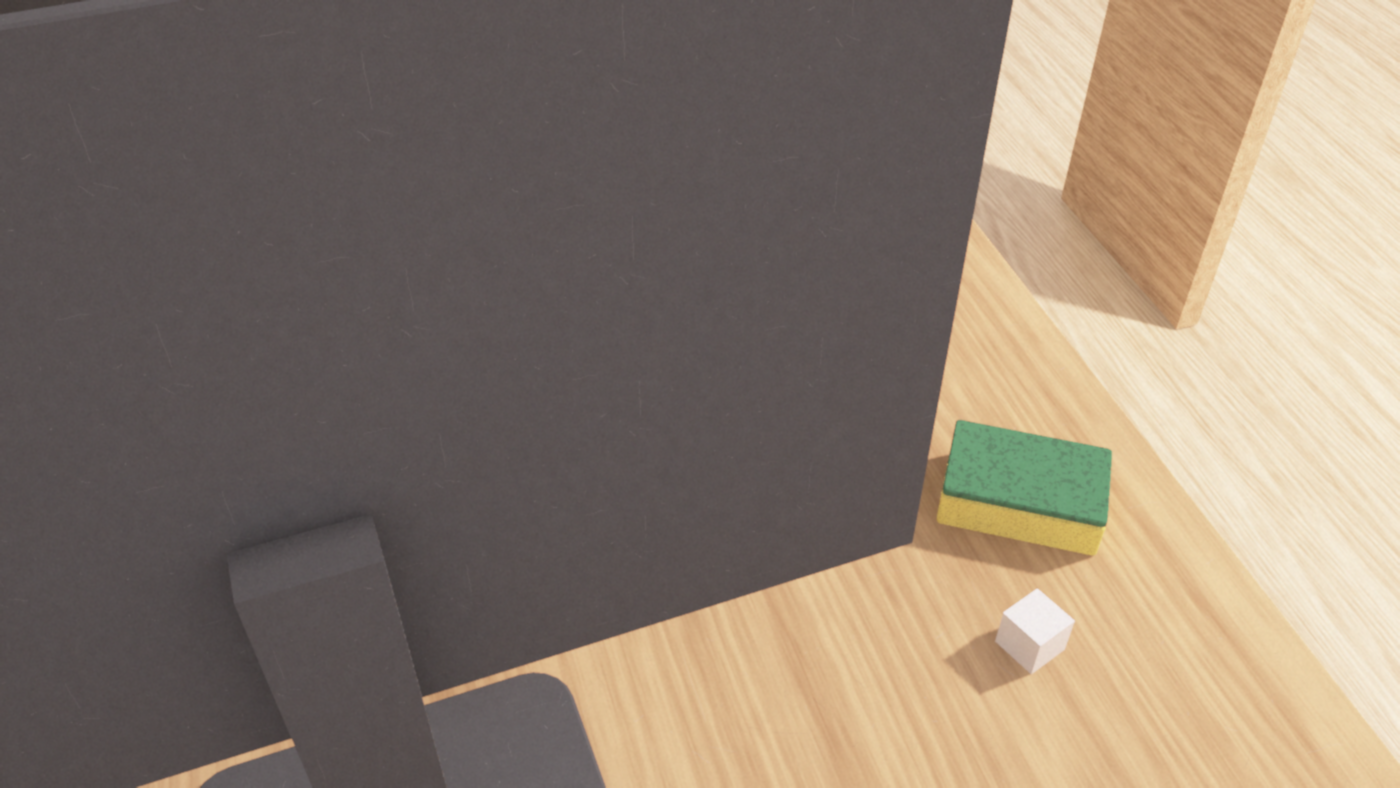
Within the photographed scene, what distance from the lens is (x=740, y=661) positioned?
0.776 meters

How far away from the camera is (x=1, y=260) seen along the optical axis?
37.2 cm

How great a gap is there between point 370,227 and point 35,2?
82.8 cm

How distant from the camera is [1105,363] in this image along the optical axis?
79.97 inches

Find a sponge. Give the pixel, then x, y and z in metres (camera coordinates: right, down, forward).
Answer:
(1027, 487), at (0.215, 0.061, 0.831)

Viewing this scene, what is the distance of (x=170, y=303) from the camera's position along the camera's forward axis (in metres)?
0.402

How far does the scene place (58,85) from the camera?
34.5 centimetres

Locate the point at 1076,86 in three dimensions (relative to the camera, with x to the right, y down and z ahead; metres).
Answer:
(0.784, -0.640, 2.638)

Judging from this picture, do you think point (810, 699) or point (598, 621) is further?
point (810, 699)

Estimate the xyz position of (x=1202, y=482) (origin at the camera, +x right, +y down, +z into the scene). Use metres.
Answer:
(0.733, 0.129, 1.849)

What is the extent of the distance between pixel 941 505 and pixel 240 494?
50.1 centimetres

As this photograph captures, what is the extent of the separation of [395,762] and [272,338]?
0.234m

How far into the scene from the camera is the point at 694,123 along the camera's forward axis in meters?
0.430

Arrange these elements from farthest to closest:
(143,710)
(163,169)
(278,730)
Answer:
(278,730)
(143,710)
(163,169)

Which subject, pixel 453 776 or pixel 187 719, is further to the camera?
pixel 453 776

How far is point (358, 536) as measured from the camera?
1.598 ft

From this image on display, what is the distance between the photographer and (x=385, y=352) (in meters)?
0.447

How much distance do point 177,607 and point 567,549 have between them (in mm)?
159
